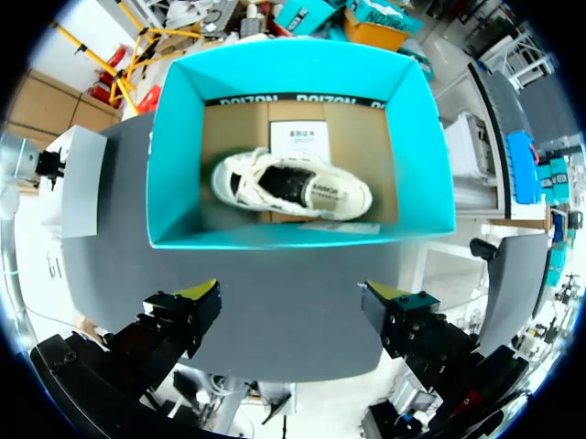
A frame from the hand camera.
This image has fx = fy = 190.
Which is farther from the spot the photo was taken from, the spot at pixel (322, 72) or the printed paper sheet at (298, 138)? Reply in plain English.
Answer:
The printed paper sheet at (298, 138), I'd say.
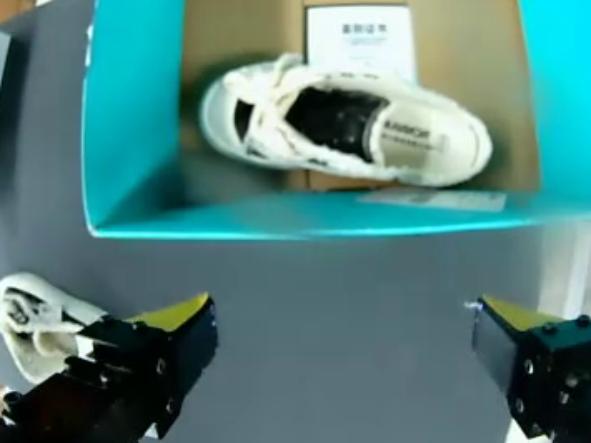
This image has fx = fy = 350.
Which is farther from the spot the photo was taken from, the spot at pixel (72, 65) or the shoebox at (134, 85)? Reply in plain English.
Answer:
The spot at pixel (72, 65), I'd say.
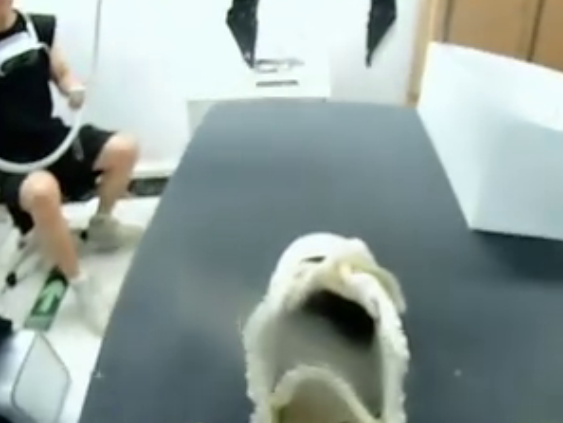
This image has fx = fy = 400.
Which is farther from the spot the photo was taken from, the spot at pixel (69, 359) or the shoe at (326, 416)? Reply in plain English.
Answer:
The spot at pixel (69, 359), I'd say.
